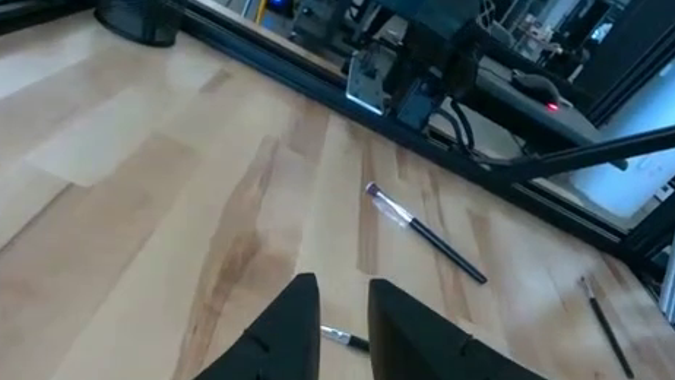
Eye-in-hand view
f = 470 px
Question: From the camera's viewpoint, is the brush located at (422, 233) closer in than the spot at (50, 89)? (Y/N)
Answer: N

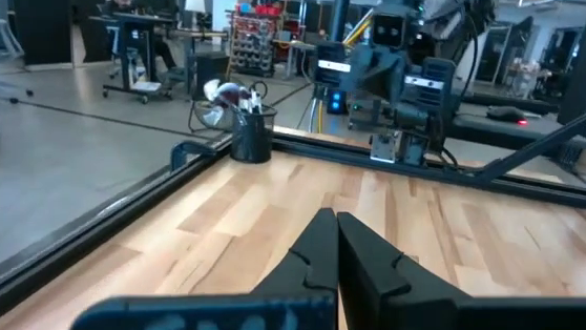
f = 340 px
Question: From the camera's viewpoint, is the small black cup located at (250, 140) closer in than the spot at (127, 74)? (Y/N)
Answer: Y

